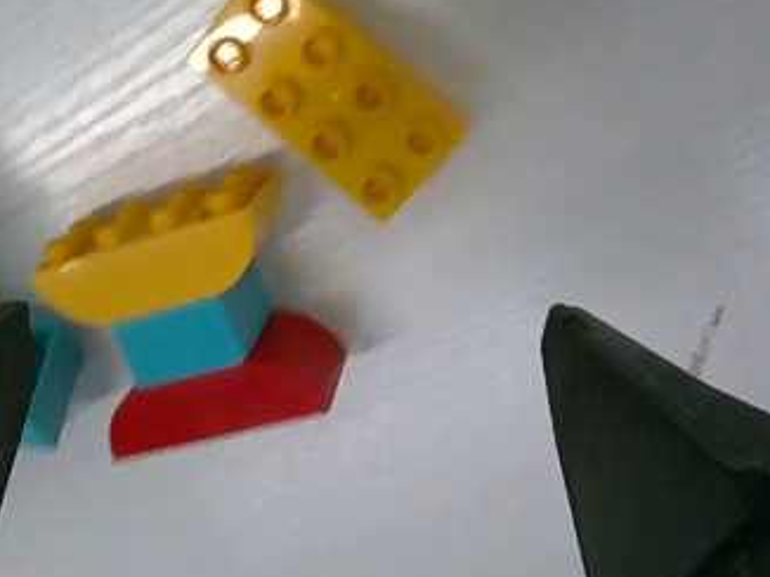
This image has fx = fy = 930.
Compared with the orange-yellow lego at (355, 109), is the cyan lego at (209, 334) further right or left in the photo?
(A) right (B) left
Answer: B
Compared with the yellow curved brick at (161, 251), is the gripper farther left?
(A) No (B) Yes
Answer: A
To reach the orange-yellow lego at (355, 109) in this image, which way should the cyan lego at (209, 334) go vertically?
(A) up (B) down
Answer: A
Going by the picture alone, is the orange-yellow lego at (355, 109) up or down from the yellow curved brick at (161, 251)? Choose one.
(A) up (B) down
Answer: A
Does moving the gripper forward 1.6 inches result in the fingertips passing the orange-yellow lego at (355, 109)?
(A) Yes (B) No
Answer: B
